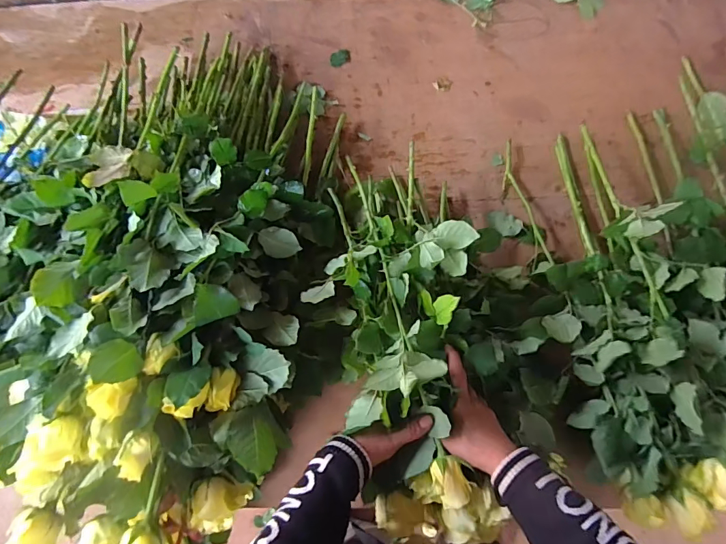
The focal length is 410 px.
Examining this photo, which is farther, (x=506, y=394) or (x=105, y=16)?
(x=105, y=16)

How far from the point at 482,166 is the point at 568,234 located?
0.18m

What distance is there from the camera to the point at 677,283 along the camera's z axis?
1.722ft

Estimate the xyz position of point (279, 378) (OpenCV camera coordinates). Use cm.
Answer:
(-9.6, 12.2, 46.9)

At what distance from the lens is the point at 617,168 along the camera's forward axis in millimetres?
720

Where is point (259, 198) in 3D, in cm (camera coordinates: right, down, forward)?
(-13.7, -9.6, 54.5)

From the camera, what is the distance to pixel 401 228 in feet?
1.82

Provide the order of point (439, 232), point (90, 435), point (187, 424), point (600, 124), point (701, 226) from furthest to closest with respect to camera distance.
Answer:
point (600, 124) → point (701, 226) → point (439, 232) → point (187, 424) → point (90, 435)

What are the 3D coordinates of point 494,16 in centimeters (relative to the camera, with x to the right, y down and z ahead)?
(25.7, -50.1, 83.2)

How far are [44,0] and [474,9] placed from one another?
219.2 centimetres

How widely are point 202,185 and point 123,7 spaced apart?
6.408ft

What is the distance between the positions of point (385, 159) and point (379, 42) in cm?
26.4

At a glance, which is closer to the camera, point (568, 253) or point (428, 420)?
point (428, 420)

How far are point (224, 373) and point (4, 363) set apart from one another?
0.30 meters

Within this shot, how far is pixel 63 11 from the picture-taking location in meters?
1.95

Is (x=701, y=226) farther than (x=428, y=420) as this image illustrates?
Yes

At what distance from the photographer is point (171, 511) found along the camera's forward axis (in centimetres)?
44.1

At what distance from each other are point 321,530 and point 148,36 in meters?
2.16

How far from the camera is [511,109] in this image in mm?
763

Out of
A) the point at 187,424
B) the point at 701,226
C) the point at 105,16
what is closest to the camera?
the point at 187,424

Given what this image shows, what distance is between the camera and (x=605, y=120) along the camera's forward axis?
75.0 centimetres

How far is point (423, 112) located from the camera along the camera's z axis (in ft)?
2.47

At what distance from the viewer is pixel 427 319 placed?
519 mm
